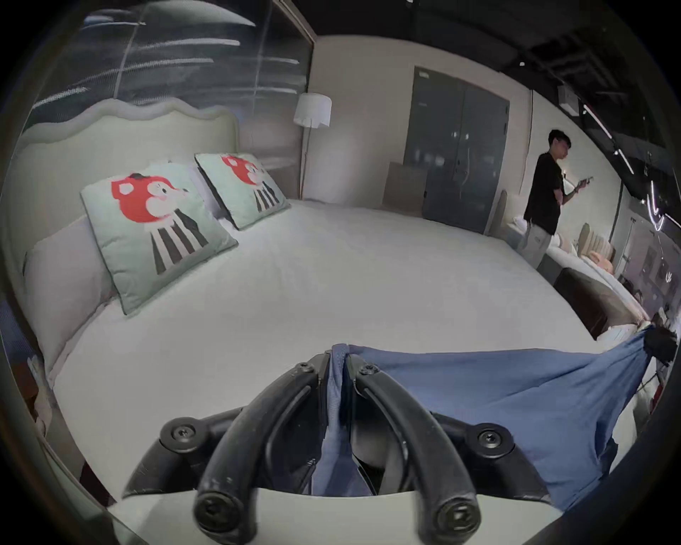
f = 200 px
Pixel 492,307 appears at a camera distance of 45.8 centimeters.
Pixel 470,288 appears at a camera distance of 53.2 centimeters.
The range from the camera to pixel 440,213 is 255.5 centimeters.
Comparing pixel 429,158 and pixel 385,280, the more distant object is pixel 429,158.
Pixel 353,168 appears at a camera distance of 245.6 centimeters.
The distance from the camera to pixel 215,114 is 82.5 centimeters.
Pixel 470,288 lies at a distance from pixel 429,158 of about 241.5 centimeters.
